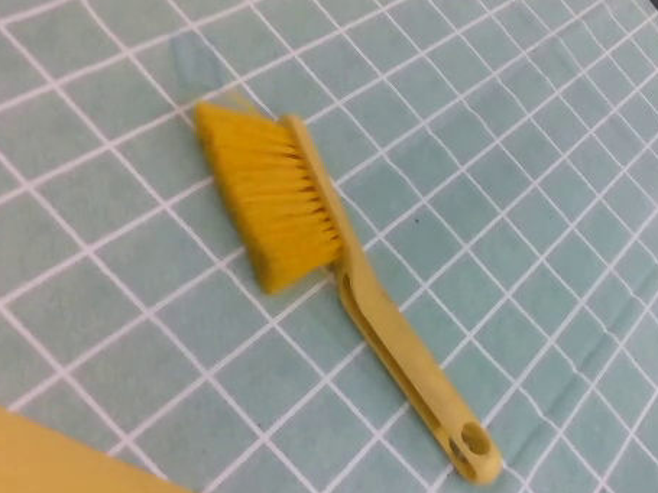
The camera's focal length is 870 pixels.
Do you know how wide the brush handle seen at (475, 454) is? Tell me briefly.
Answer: The real-world width of the brush handle seen at (475, 454) is close to 23 mm.
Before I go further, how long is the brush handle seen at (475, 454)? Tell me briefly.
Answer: The longest side of the brush handle seen at (475, 454) is approximately 140 mm.
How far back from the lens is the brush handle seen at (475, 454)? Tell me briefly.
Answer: The distance between the lens and the brush handle seen at (475, 454) is 458 mm.
